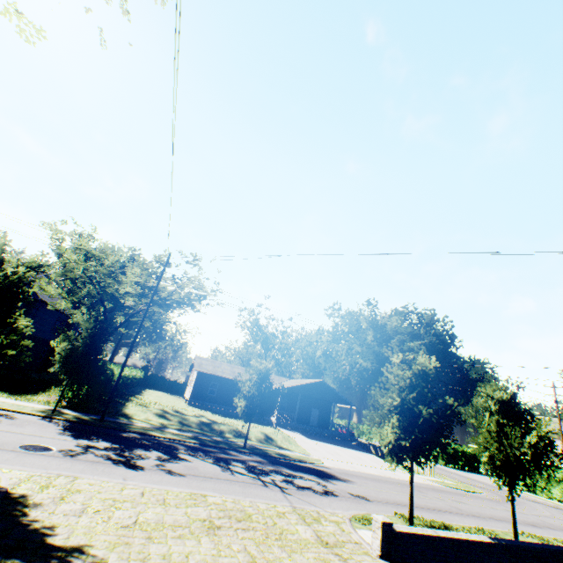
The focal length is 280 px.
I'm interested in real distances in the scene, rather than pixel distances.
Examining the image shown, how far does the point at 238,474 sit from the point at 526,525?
17.5m

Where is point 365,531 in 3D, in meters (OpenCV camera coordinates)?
(2.89, 8.61, 9.68)

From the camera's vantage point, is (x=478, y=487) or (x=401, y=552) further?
(x=478, y=487)

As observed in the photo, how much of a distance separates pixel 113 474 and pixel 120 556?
17.5ft

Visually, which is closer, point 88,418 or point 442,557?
point 442,557

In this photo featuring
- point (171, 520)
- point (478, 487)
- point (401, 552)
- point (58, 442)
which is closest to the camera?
point (171, 520)

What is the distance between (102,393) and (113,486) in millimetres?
16983

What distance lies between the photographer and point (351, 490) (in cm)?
1530

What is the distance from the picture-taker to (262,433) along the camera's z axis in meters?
26.5

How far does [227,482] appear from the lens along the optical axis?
11.8 metres

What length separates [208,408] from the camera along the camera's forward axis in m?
39.3

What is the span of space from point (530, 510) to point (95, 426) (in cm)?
3187

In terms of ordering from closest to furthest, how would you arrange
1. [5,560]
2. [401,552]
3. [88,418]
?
[5,560] → [401,552] → [88,418]

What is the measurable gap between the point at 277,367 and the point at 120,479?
65.2 meters

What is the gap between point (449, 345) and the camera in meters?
72.0

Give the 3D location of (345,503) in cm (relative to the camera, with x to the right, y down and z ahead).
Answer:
(287, 998, 1265)

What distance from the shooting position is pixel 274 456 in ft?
63.9

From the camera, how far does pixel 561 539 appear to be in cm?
1470

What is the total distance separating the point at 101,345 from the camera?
1856cm

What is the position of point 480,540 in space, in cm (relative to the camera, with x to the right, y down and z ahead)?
(659, 856, 930)

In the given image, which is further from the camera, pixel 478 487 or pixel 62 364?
pixel 478 487

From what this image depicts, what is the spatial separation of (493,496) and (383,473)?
10610 millimetres

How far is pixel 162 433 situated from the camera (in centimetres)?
1839
